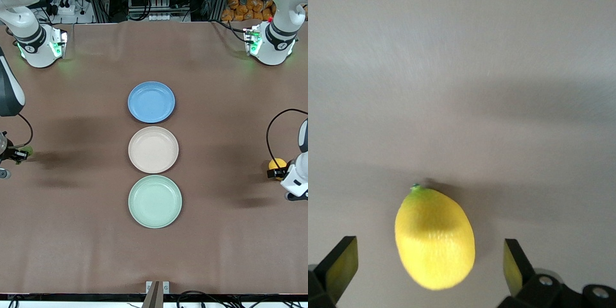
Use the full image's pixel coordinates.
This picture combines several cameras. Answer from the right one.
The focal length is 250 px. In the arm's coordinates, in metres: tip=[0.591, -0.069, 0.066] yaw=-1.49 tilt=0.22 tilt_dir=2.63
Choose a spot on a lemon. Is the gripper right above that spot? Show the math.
Lemon: pixel (435, 238)
Spot straight below the gripper: (434, 239)
Gap right in the picture ≈ 0.001 m
Gap up in the picture ≈ 0.001 m
Picture right, in the arm's axes = (cos(yaw), sin(yaw)) = (cos(-1.49), sin(-1.49)) = (0.081, -0.997)
Picture up, in the arm's axes = (-sin(yaw), cos(yaw)) = (0.997, 0.081)
Move = gap right × picture right + gap up × picture up = 0.001 × (0.081, -0.997) + 0.001 × (0.997, 0.081) = (0.001, -0.001) m
Target = tip + move = (0.591, -0.069) + (0.001, -0.001) = (0.592, -0.070) m
Length of the move = √(0.001² + (-0.001)²) = 0.001 m
Lined up (within 0.02 m)? 0.001 < 0.02, so yes
